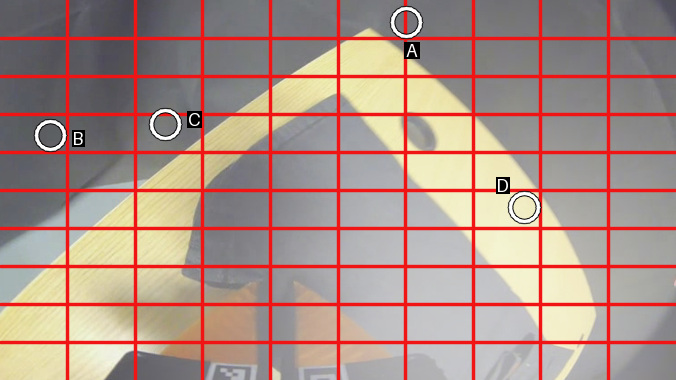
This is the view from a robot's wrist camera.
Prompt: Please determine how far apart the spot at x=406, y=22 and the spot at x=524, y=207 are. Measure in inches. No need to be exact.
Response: about 18 inches

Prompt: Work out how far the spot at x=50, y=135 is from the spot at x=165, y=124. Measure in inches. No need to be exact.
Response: about 12 inches

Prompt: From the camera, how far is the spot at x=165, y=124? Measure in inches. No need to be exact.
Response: about 24 inches

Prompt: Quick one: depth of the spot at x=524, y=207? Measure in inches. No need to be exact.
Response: about 19 inches

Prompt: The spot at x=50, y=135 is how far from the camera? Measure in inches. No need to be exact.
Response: about 14 inches

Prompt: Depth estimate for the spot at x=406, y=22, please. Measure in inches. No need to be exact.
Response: about 18 inches

